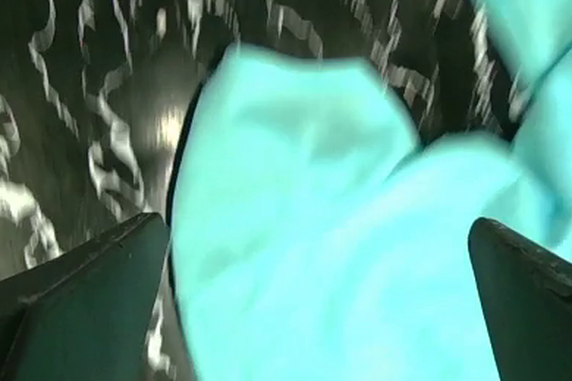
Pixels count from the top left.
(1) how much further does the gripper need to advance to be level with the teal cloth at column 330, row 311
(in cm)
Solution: 8 cm
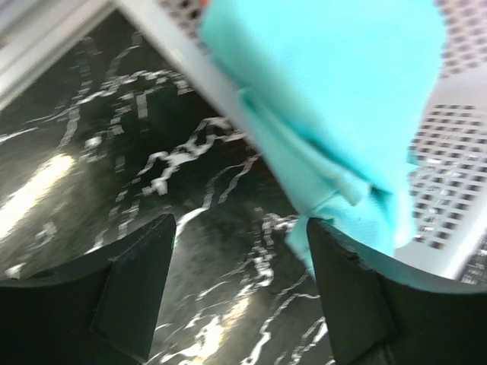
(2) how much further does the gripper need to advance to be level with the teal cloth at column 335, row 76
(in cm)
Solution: 4 cm
